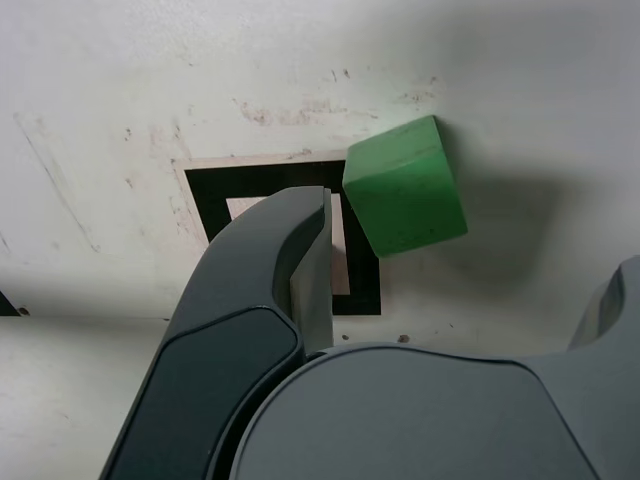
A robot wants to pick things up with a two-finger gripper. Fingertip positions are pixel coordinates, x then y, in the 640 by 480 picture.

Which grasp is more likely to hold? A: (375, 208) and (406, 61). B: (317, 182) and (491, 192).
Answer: B

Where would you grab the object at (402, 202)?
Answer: [[339, 199], [473, 152]]

